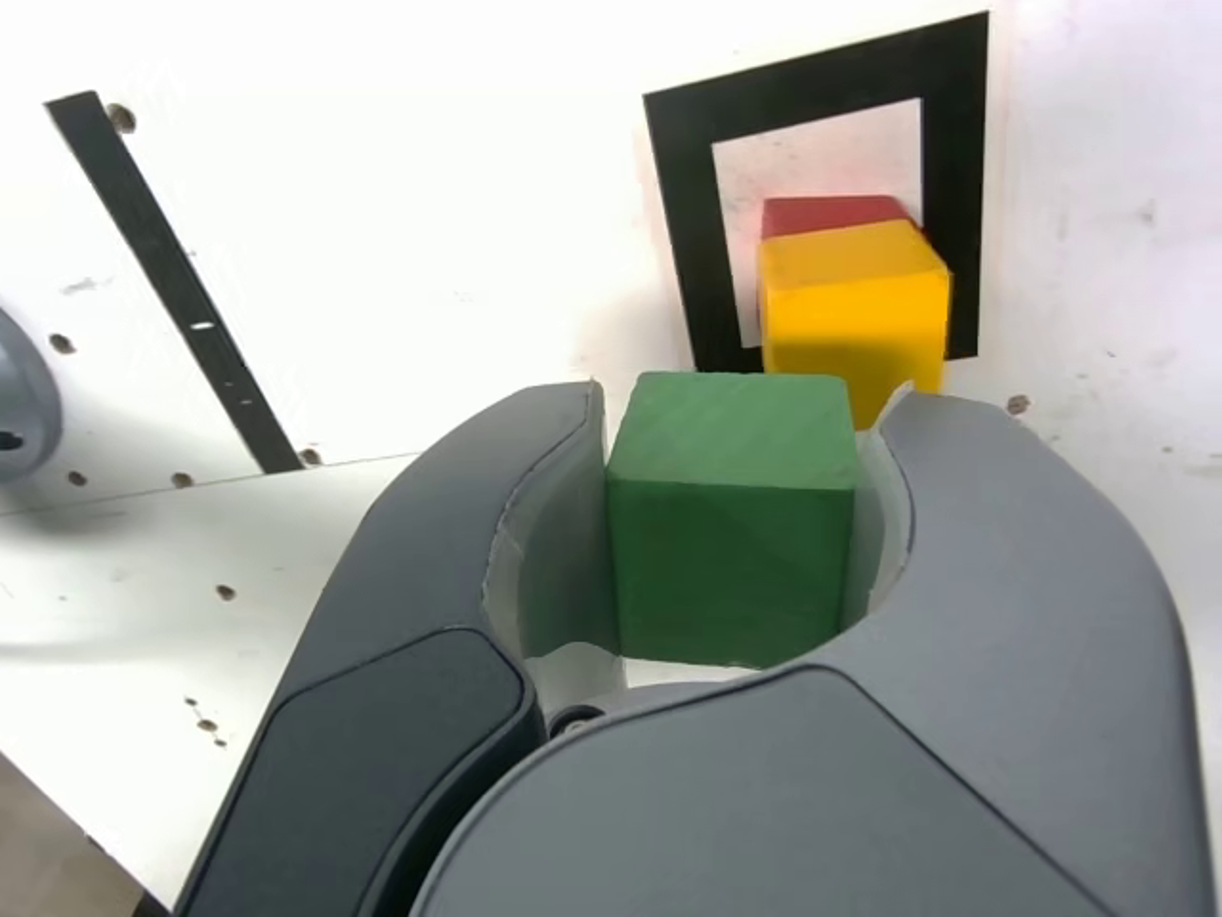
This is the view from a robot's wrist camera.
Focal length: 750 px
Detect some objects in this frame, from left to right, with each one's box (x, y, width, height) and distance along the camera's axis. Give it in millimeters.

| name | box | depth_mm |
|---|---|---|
| yellow cube | [758, 220, 193, 210] | 169 |
| red cube | [762, 195, 149, 46] | 230 |

